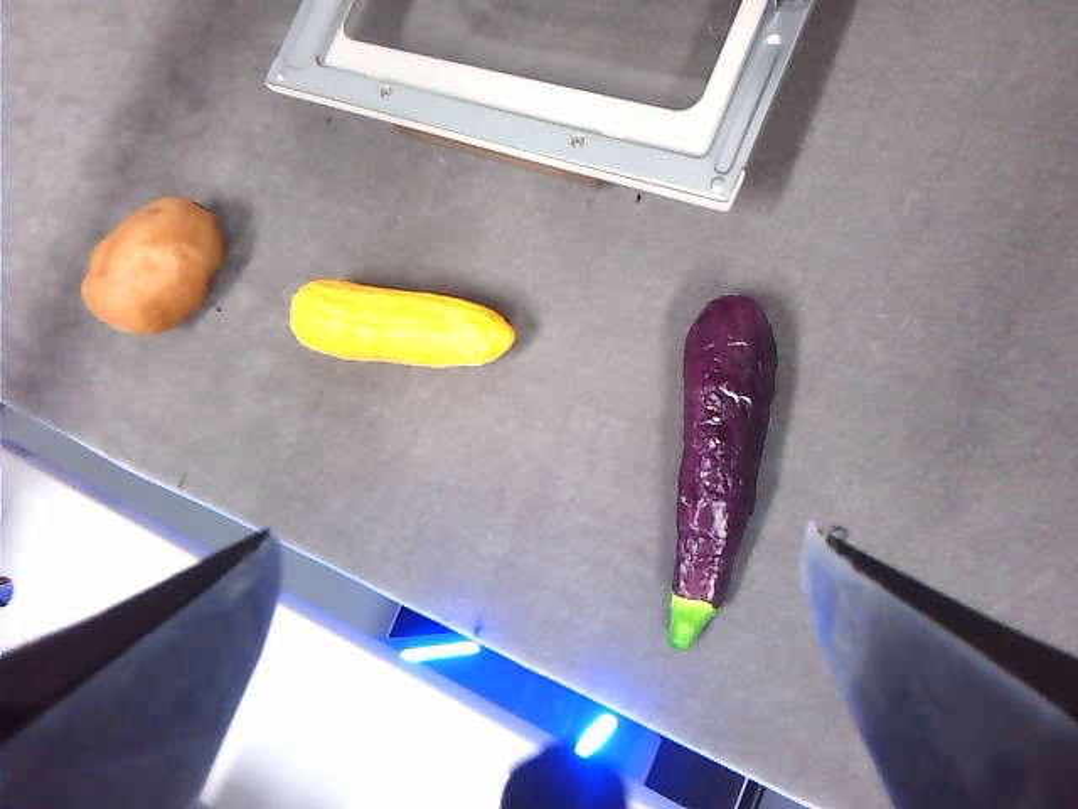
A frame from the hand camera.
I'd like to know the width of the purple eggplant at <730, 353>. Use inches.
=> Close to 1.3 in.
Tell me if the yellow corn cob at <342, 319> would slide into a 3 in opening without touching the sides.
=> yes
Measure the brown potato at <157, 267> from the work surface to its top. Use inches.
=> It's 2.2 in tall.
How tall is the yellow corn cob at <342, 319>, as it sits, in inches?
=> Its top is 1.7 in up.
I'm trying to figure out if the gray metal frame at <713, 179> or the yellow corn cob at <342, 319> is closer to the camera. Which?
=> Pretty sure it's the gray metal frame.
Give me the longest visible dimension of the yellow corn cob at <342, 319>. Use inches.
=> 5.1 in or so.
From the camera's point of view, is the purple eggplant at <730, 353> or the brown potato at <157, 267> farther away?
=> The brown potato is further away.
